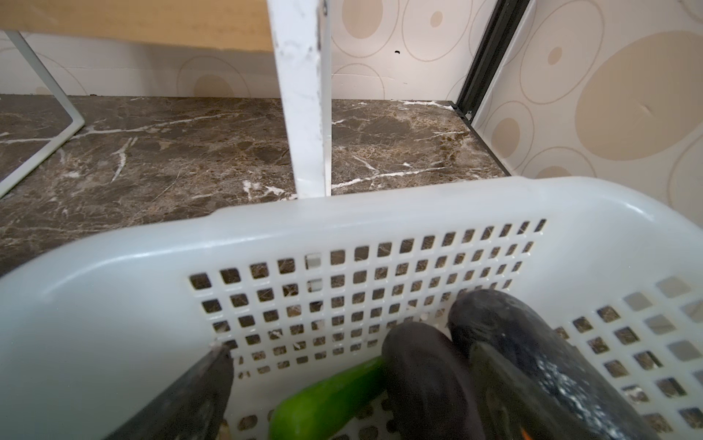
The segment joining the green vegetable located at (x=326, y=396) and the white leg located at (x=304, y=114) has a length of 11.6 cm.
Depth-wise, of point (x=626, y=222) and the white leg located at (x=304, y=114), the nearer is the white leg located at (x=304, y=114).
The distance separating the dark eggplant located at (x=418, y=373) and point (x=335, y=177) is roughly 19.8 cm.
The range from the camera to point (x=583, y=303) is 12.9 cm.
